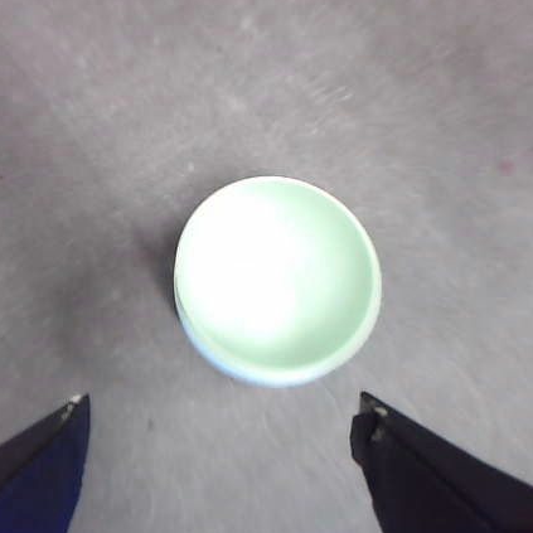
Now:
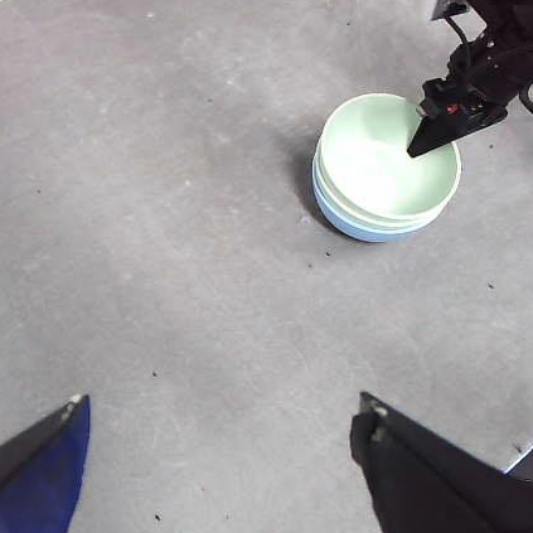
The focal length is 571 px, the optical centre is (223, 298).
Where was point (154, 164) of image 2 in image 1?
[146, 139]
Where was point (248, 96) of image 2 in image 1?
[266, 44]
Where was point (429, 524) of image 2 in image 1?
on the gripper
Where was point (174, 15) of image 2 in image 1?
out of view
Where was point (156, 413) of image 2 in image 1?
[153, 478]
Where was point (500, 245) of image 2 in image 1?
out of view
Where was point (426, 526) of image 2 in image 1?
on the gripper
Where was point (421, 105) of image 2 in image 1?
moved
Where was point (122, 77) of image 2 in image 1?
[105, 17]
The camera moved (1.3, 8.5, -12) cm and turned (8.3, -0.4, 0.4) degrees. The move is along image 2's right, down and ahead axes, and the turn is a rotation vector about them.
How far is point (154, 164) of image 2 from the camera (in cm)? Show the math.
Match in image 1: (146, 139)
Lens distortion: small
Without the rotation = (146, 139) rotated by (-8.3, 0.4, -0.4) degrees = (151, 226)
Parallax in y = 226 - 164 = 62 px
Pixels from centre = 226 - 298 = -72 px
Depth = (focal length × move down - pixels from centre × move ahead) / parallax = (571 × 8.5 - (-72) × (-12)) / 62 = (4853.5 - 864) / 62 = 3989.5 / 62 = 64.3 cm
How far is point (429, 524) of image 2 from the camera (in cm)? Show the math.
Match in image 1: it moves with the camera, so can't triangulate
Depth by eye ≈ 9.6 cm
